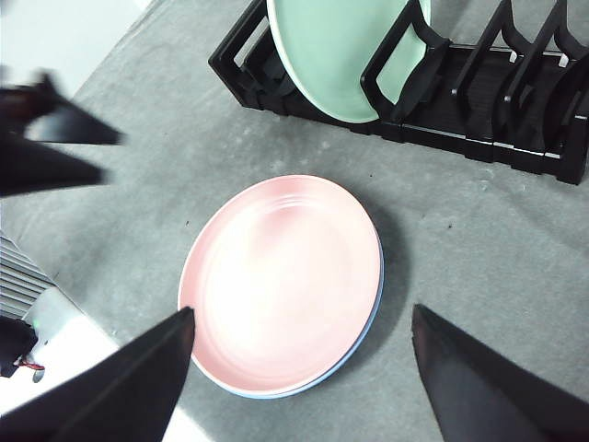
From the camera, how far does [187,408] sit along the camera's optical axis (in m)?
0.38

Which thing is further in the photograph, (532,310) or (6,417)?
(532,310)

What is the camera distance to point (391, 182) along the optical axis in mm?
399

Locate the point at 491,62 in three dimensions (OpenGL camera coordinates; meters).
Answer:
(0.183, 0.152, -0.402)

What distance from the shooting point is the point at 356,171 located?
42.4 cm

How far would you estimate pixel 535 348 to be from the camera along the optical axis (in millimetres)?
284

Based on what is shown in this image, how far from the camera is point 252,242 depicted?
0.43 metres

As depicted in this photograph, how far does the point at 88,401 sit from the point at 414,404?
0.27m

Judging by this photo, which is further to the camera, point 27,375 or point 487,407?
point 27,375

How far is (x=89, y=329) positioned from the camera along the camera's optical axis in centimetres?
48.4

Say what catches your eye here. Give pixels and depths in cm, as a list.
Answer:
- green plate [336, 51]: 39.0 cm
- rack [479, 102]: 37.7 cm
- blue plate [356, 344]: 31.5 cm
- tabletop [157, 157]: 59.1 cm

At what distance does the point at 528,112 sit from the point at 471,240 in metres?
0.12

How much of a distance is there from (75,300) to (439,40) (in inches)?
20.27

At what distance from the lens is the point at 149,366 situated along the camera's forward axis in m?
0.09

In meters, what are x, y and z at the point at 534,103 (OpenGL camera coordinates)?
(0.197, 0.099, -0.354)

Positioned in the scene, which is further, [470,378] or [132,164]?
[132,164]

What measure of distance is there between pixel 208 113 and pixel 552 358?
0.49 meters

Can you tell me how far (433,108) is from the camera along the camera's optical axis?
40.6 cm
